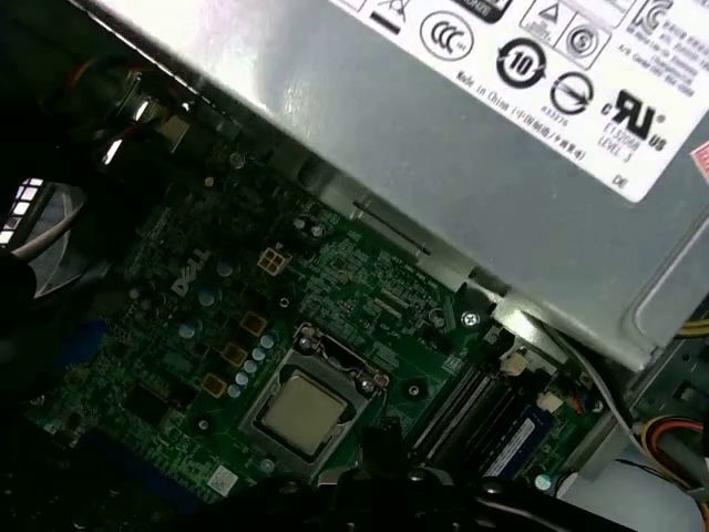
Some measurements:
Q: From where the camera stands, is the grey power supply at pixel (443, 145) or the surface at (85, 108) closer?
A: grey power supply at pixel (443, 145)
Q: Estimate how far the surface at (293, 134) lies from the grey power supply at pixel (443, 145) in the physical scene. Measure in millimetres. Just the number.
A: 22
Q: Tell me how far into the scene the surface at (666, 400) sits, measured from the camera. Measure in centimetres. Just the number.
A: 21.0
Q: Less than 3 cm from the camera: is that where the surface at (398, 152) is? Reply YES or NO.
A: NO
